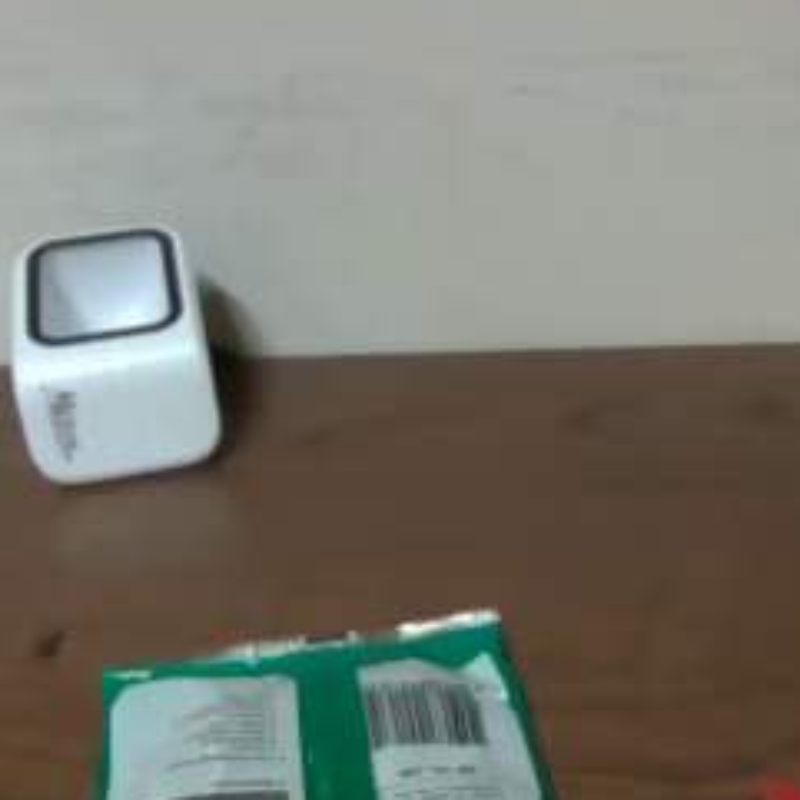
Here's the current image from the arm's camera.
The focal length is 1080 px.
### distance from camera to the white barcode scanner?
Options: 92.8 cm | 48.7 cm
48.7 cm

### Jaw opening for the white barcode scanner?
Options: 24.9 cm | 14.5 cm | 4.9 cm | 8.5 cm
8.5 cm

